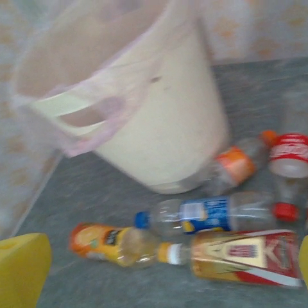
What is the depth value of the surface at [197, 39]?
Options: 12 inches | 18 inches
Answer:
12 inches
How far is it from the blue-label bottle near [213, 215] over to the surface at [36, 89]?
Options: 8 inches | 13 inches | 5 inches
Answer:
13 inches
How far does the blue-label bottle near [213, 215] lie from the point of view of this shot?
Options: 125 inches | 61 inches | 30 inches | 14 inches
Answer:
14 inches
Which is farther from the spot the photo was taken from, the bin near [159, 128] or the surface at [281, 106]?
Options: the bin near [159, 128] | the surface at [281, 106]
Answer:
the surface at [281, 106]
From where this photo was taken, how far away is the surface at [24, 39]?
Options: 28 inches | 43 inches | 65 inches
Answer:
28 inches
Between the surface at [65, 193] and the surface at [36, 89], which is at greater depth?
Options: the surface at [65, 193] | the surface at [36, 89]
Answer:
the surface at [65, 193]
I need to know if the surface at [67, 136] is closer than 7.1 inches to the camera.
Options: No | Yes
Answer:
No
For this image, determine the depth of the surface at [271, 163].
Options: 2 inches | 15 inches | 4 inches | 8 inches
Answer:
15 inches
